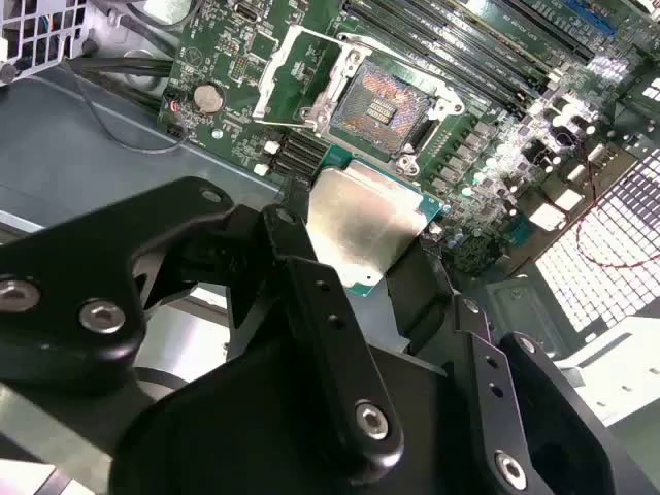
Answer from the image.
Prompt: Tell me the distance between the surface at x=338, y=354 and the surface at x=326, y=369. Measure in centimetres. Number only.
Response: 0.5

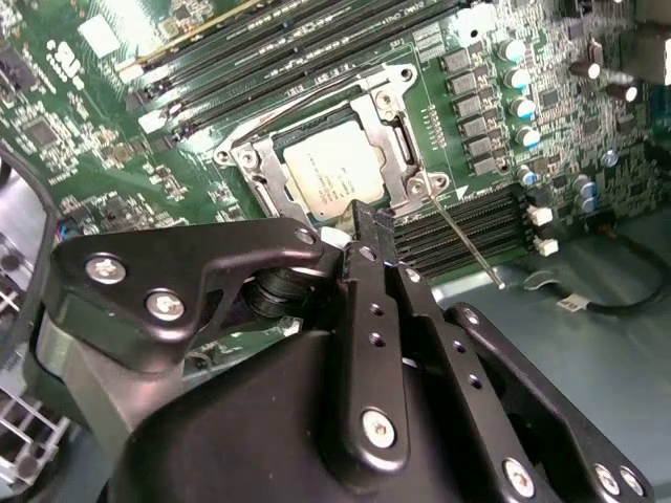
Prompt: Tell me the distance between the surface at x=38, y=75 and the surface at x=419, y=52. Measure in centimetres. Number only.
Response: 16.9

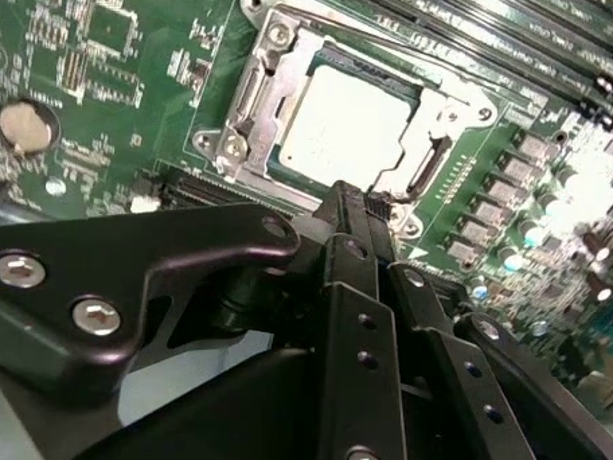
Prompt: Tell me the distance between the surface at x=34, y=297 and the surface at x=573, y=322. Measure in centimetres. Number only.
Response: 24.6

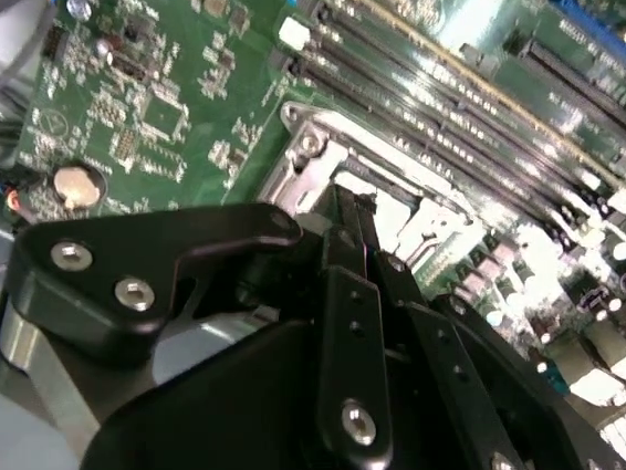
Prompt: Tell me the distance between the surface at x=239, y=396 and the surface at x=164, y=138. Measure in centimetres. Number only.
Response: 14.7

